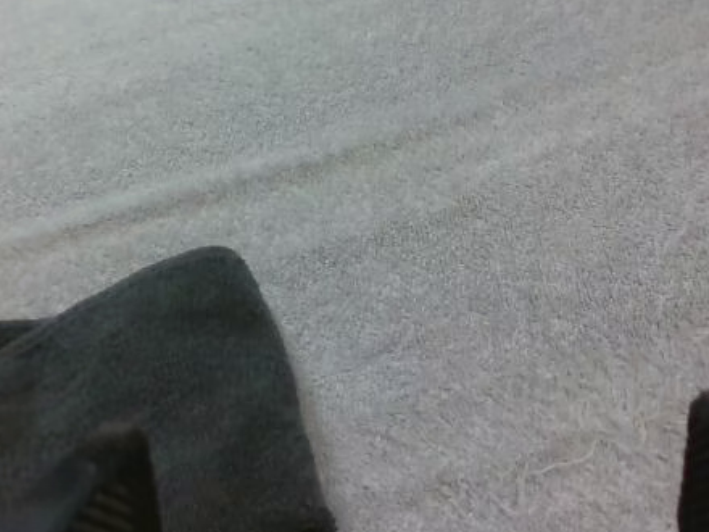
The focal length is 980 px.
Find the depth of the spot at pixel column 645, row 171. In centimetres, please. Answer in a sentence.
In this image, the depth of the spot at pixel column 645, row 171 is roughly 40.6 cm.
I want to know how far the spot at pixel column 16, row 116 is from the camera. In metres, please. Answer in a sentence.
In this image, the depth of the spot at pixel column 16, row 116 is roughly 0.474 m.
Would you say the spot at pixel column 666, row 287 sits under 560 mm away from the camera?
yep
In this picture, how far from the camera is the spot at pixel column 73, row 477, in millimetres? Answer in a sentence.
Along the camera's viewing axis, the spot at pixel column 73, row 477 is 90 mm out.
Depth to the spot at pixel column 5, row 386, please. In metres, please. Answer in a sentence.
The camera sees the spot at pixel column 5, row 386 at a depth of 0.347 m.
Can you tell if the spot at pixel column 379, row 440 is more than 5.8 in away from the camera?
yep
